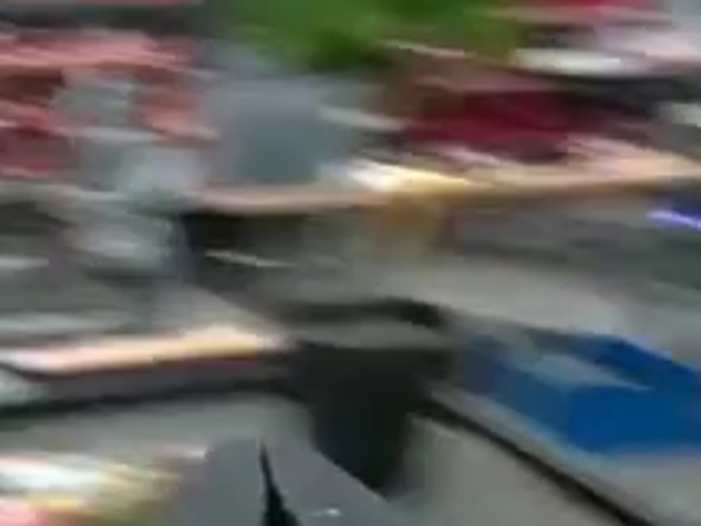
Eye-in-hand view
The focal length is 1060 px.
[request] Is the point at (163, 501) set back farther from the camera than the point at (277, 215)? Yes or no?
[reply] No
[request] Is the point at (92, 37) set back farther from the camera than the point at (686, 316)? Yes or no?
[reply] No
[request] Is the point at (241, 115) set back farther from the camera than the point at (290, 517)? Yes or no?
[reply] Yes
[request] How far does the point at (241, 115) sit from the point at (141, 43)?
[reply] About 0.30 m
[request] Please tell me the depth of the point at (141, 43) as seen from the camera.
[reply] About 2.53 m
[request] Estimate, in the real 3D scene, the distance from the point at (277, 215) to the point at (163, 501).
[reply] About 2.09 m
